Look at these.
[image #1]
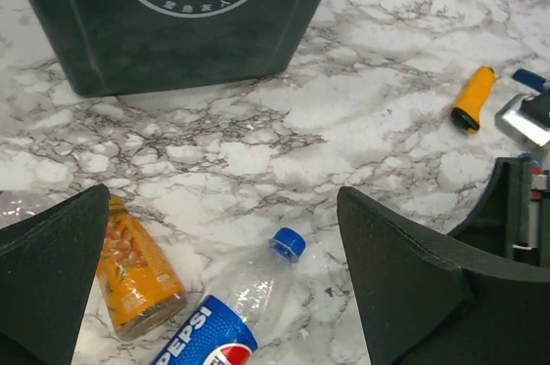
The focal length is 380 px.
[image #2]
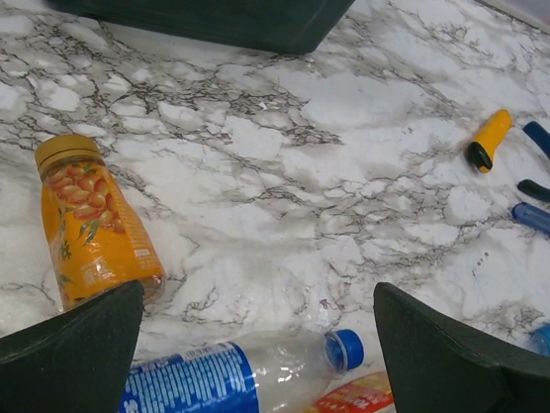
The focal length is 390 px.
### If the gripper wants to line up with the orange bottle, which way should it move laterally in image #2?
left

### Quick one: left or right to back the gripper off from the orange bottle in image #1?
right

